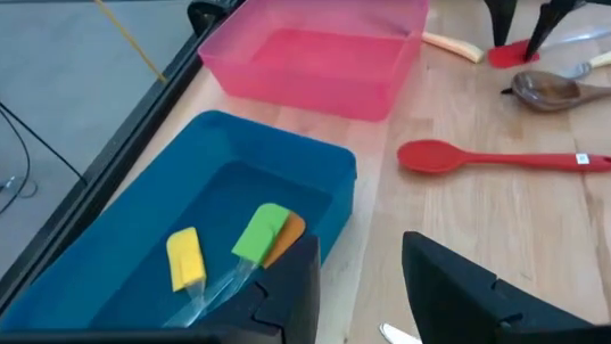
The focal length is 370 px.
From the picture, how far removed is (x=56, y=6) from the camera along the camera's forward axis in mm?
3182

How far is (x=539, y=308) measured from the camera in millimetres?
60

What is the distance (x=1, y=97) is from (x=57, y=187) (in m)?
1.12

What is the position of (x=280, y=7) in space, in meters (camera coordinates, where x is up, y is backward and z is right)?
(0.251, -0.571, -0.037)

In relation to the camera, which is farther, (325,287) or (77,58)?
(77,58)

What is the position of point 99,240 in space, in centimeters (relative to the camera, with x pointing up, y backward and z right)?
(-6.1, -33.0, -18.1)

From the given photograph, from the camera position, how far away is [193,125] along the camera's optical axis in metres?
0.39

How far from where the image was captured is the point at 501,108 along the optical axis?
1.327 ft

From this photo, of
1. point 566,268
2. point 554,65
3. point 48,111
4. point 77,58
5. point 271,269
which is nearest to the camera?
point 271,269

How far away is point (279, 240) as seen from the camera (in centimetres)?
34.3

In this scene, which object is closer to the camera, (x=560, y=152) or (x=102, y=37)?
(x=560, y=152)

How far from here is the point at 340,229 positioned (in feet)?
1.11

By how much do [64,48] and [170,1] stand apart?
32.38 inches

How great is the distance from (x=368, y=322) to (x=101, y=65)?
2646mm

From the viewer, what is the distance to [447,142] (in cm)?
38.8

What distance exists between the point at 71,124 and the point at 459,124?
220.9cm

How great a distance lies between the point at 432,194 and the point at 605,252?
146 millimetres

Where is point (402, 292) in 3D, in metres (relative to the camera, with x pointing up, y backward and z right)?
(-0.100, -0.299, 0.080)

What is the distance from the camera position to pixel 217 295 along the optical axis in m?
0.33

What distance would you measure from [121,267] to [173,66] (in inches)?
84.09

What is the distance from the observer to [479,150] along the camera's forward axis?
0.37 metres

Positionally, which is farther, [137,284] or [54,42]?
[54,42]

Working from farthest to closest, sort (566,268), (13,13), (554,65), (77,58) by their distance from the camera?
(13,13) → (77,58) → (554,65) → (566,268)
